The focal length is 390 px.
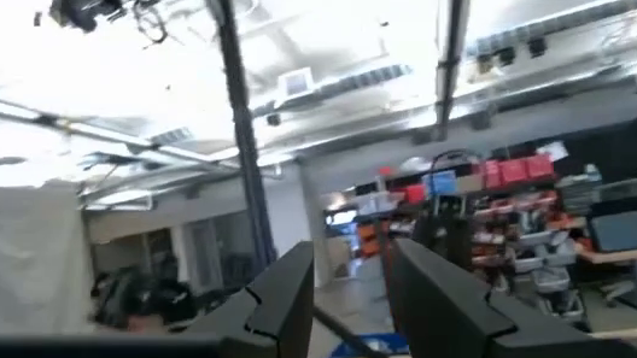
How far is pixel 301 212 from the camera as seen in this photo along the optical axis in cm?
485.4

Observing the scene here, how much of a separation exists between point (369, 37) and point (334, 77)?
636mm

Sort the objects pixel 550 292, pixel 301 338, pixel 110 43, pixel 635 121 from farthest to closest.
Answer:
pixel 635 121, pixel 110 43, pixel 550 292, pixel 301 338

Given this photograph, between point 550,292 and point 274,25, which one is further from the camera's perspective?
point 274,25

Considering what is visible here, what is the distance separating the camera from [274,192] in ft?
16.137

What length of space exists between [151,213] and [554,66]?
5034 millimetres

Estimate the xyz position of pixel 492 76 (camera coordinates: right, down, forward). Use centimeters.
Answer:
(197.3, -116.1, 444.5)

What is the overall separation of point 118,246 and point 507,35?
192.66 inches

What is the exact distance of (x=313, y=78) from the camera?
3.969 meters

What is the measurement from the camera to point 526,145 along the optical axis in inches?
178.90

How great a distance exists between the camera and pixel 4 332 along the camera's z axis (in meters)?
1.934

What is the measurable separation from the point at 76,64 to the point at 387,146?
133.90 inches

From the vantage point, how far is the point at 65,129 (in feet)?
11.691

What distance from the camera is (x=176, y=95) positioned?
12.365 ft

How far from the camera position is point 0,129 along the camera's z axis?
3.213m

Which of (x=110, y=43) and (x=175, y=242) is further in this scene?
(x=175, y=242)

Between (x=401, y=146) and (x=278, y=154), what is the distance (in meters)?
1.539

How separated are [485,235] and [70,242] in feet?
8.304

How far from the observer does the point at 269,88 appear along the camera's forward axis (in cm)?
398.9

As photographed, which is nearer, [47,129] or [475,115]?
[47,129]

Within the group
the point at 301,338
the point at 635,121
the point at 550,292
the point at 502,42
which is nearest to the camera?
the point at 301,338

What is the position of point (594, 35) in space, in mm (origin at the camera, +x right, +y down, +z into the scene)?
(2853, -1487, 4064)

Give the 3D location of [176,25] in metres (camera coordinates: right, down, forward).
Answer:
(-1.152, -1.243, 3.155)
